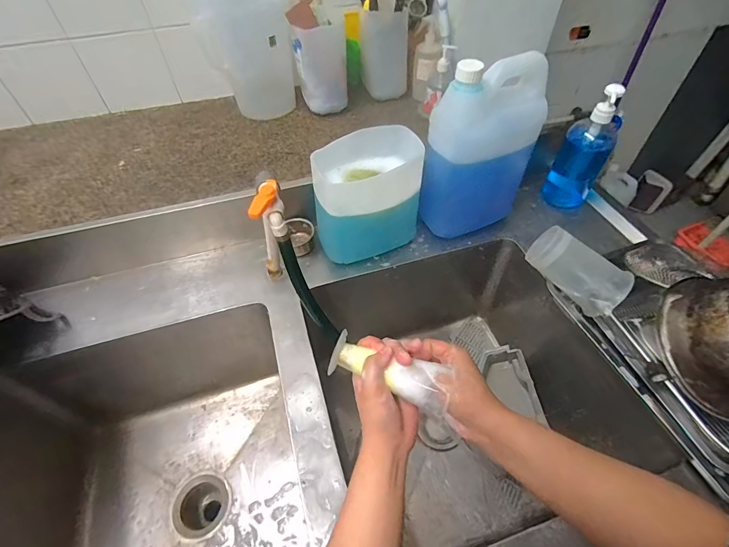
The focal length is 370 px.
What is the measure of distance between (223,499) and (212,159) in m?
0.771

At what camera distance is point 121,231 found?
73.7cm

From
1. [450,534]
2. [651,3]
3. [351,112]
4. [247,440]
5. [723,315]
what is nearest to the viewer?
[723,315]

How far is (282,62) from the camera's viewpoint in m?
1.019

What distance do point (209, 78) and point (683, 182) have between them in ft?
7.975

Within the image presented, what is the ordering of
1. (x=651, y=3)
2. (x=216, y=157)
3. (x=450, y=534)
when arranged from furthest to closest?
(x=651, y=3)
(x=216, y=157)
(x=450, y=534)

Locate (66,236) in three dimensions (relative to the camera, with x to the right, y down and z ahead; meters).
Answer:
(-0.562, -0.069, 0.703)

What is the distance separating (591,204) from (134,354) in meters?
1.048

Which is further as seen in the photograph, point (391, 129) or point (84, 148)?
point (84, 148)

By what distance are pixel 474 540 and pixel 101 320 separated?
806mm

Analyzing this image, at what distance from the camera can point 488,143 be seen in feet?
1.937

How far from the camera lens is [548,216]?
805 millimetres

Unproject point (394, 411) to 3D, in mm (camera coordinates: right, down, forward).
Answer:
(30, 136, 368)

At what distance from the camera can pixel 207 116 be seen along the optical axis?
1.072m

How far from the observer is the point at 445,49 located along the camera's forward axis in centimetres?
92.8

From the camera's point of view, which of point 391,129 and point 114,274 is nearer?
point 391,129

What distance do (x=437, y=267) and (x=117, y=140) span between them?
3.049 feet

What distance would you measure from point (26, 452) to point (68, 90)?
0.916 m

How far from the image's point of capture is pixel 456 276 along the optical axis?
103.8 centimetres

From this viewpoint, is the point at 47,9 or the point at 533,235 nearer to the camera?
the point at 533,235

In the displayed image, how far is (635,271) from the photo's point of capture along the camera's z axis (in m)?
0.627

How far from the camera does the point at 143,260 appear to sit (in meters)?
0.758

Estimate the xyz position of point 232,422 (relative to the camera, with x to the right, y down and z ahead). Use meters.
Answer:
(-0.303, 0.341, 0.855)
